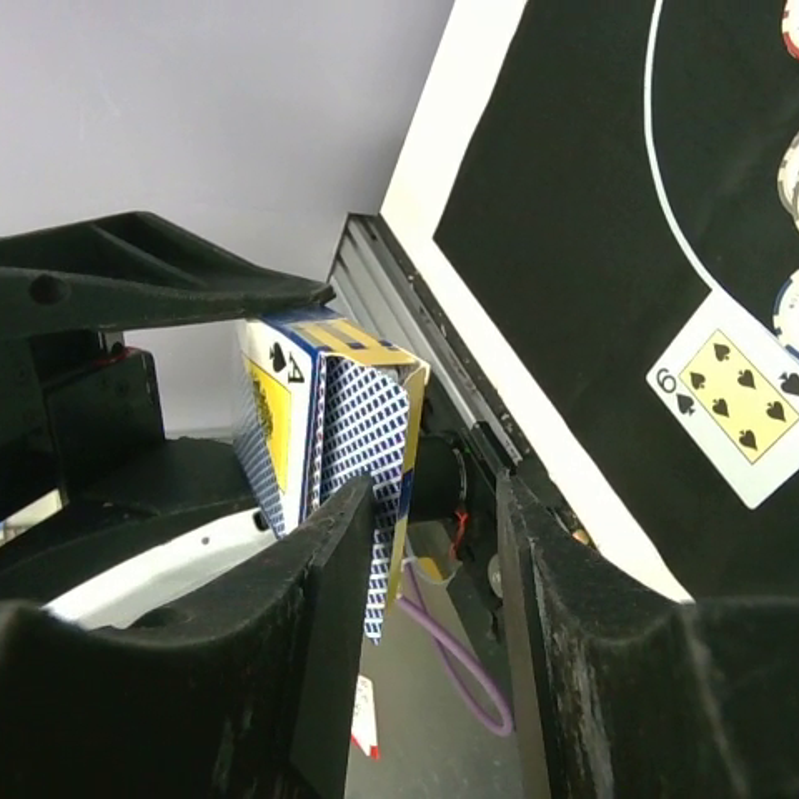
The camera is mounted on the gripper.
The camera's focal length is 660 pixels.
Input: How far does the arm still need to advance before the fingertips are even with the spade card at column 746, row 411?
[A] 10.9 cm
[B] 18.7 cm
[C] 6.4 cm
Output: A
Input: Does the end effector need a leftward or rightward shift to align with the spade card at column 746, row 411?
[A] right
[B] left
Output: A
